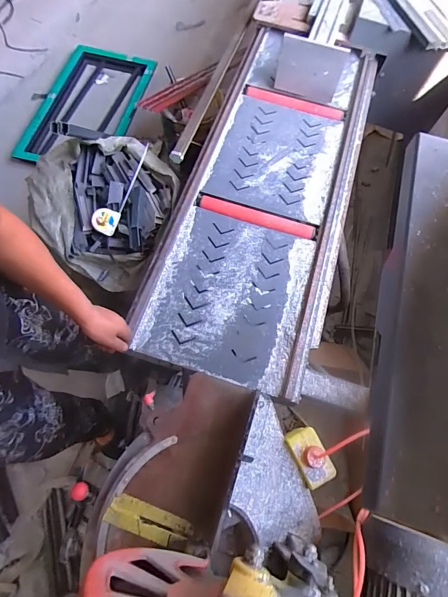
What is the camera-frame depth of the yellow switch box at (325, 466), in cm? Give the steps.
Edges: (294, 429), (324, 484)
Actual size across the line of sight: about 12.1 cm
Apparent size = sqrt((324 - 294)^2 + (484 - 429)^2) = 63 px
Focal length: about 340 px
Distance = focal length * actual size / apparent size = 340 * 12.1 / 63 = 65.3 cm
